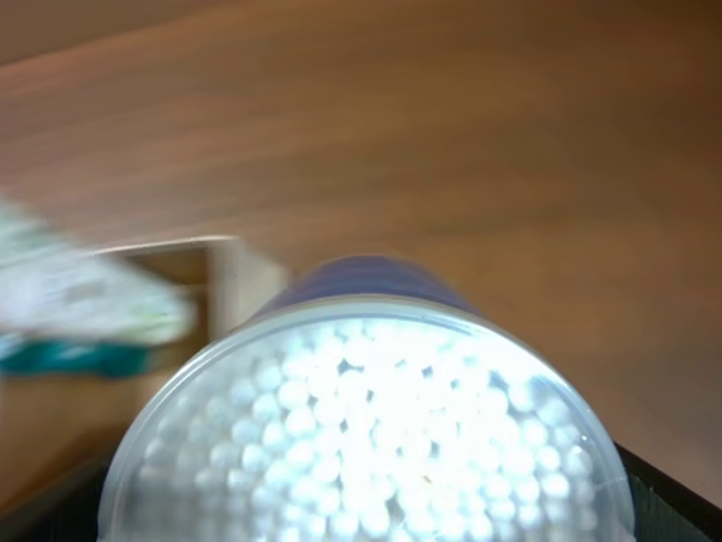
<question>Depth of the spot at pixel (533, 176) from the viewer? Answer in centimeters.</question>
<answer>Estimated at 38.3 centimeters.</answer>
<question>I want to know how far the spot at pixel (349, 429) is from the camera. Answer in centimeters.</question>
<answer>The spot at pixel (349, 429) sits about 7.1 centimeters away.</answer>
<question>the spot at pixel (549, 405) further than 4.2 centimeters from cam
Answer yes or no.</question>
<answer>Yes.</answer>
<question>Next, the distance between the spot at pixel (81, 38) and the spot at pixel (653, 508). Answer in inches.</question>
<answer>My estimate is 24.5 inches.</answer>
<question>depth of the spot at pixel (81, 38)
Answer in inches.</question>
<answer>That's 20.3 inches.</answer>
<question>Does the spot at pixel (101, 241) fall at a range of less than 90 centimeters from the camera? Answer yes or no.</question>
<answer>Yes.</answer>
